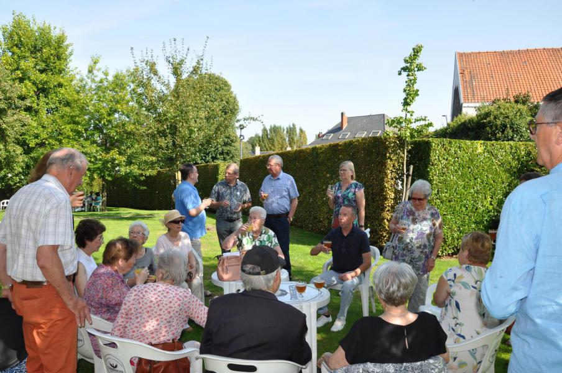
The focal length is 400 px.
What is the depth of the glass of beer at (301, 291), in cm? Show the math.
Endpoints: (301, 281), (301, 299)
Actual span ≈ 16.4 cm
Span in pixels = 299 - 281 = 18 px
Depth = focal length · actual span / span in pixels = 400 · 16.4 / 18 = 364.4 cm
